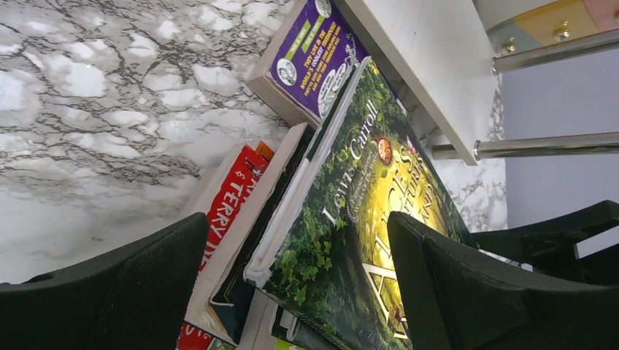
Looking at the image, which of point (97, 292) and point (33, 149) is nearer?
point (97, 292)

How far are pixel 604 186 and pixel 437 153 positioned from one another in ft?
1.468

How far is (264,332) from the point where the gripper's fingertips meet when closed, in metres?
0.059

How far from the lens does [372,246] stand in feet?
0.542

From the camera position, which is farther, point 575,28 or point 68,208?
point 575,28

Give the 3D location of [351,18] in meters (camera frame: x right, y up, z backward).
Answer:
(0.042, 0.174, -0.342)

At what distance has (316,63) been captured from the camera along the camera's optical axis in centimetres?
29.6

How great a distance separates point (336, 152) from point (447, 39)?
0.331 metres

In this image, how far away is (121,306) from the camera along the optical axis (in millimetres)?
80

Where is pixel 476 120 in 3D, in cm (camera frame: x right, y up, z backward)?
(23.9, 8.5, -45.9)

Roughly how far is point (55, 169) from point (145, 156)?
51 millimetres

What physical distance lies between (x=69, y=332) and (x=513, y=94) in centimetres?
89.8

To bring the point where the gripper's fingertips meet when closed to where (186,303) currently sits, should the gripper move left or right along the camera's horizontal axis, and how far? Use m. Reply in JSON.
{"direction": "left", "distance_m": 0.042}

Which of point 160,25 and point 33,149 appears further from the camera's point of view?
point 160,25

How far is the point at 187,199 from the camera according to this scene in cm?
23.9

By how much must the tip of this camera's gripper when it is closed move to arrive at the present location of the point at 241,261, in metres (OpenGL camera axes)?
(-0.031, -0.027, -0.024)

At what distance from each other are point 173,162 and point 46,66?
9.0 cm

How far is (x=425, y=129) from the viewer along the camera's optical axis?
0.487 metres

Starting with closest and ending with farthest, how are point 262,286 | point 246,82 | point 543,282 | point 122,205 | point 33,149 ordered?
point 543,282
point 262,286
point 33,149
point 122,205
point 246,82

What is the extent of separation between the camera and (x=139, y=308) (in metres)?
0.088

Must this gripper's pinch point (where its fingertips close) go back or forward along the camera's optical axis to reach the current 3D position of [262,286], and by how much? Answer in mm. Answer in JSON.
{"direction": "back", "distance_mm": 40}

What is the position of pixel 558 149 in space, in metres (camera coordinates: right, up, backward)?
(0.305, 0.037, -0.389)

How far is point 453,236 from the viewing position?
0.258 m

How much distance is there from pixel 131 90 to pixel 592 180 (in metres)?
0.855

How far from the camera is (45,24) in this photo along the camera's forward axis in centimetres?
18.3

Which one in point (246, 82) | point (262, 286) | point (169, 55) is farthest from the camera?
point (246, 82)

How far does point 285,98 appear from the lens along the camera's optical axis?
0.882 feet
